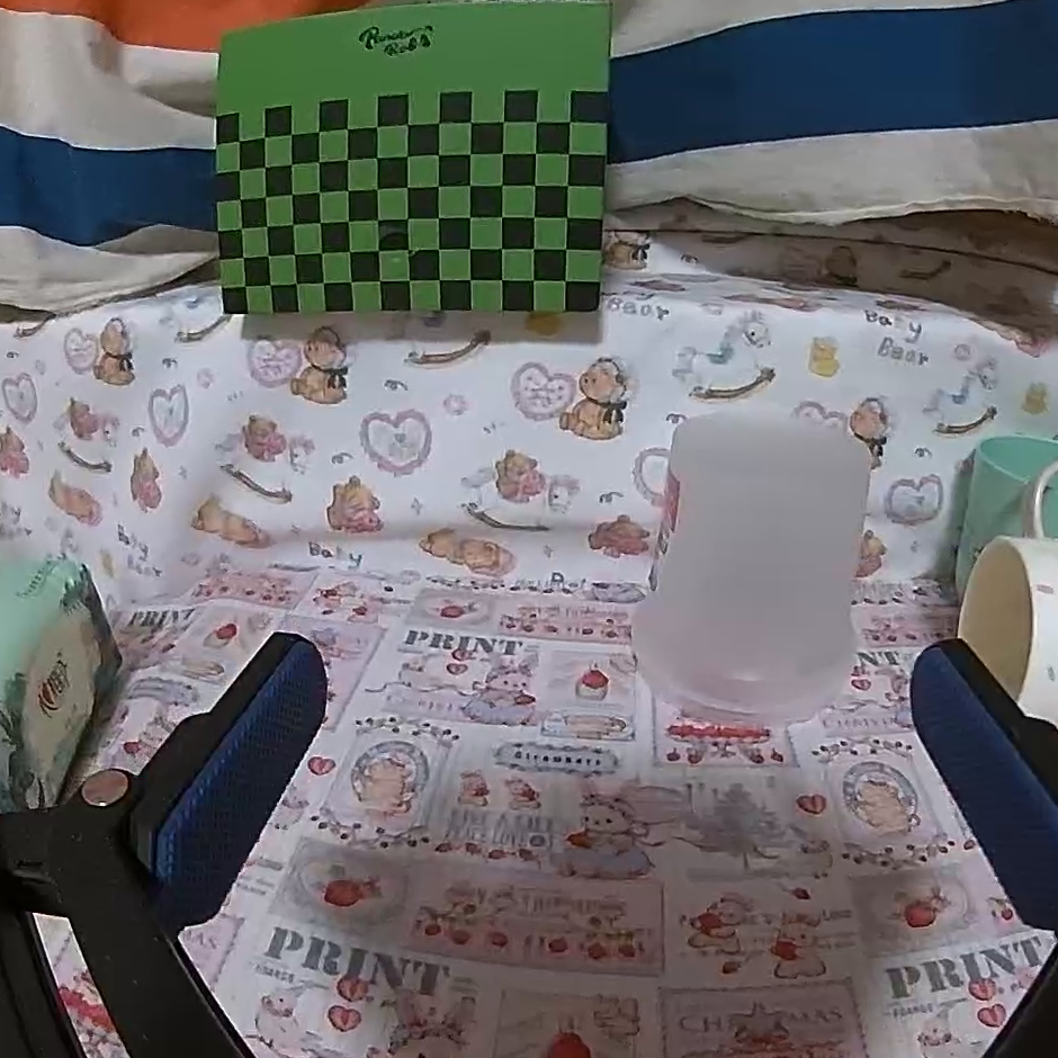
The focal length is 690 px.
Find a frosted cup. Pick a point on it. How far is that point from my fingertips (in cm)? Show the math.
Where the fingertips would meet: at (611, 621), depth ~ 13.1 cm
Frosted cup: at (744, 630), depth ~ 24.7 cm
Ahead = object depth - fingertip depth = 24.7 - 13.1 = 11.6 cm
Right of the fingertips ~ 4.9 cm
Down from the fingertips ~ 3.6 cm
Straight-line distance = sqrt(ahead**2 + right**2 + down**2) = sqrt(11.6**2 + 4.9**2 + 3.6**2) = 13.1 cm
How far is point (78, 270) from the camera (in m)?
0.296
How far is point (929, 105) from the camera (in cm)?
28.8
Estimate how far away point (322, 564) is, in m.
0.341
